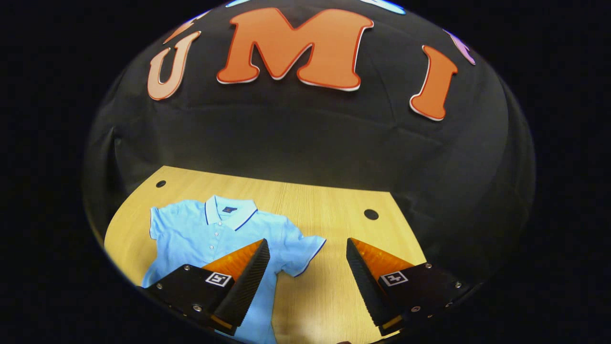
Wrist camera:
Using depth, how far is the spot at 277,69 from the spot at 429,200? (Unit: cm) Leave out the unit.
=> 72.6
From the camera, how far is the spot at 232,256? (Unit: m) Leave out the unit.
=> 0.101
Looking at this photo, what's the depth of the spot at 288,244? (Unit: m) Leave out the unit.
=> 0.328
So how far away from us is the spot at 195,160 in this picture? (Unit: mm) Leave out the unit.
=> 498
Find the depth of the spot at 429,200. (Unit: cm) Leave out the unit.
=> 46.9
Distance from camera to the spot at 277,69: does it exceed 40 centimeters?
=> no
